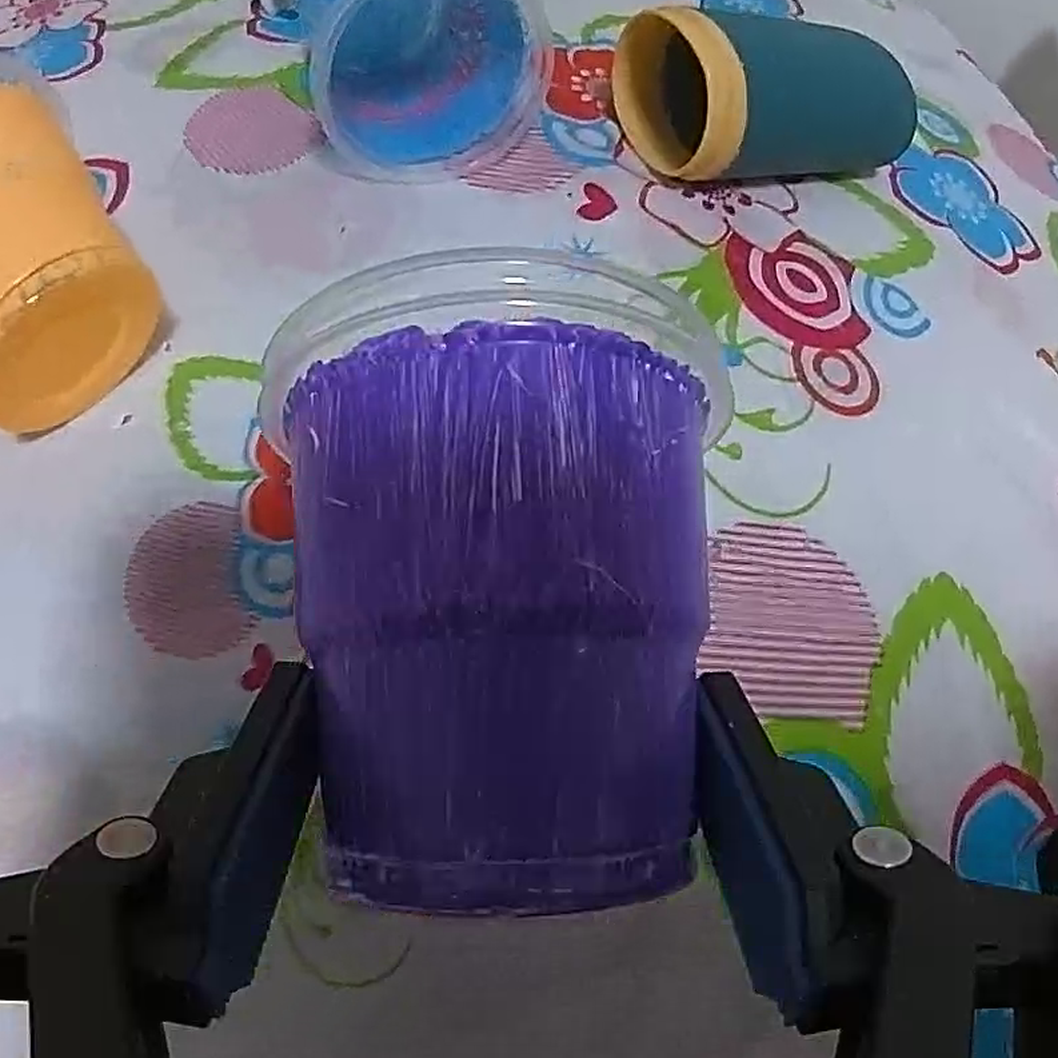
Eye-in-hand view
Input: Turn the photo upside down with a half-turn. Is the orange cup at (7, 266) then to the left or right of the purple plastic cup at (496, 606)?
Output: right
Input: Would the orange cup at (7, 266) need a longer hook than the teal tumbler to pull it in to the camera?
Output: no
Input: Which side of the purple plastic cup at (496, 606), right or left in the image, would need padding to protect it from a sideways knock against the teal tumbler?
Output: right
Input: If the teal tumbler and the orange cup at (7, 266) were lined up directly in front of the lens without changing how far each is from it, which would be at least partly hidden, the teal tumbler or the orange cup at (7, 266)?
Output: the teal tumbler
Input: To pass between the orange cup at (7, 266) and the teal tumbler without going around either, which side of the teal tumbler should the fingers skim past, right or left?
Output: left
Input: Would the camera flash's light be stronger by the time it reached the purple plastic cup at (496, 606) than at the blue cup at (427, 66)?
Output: yes
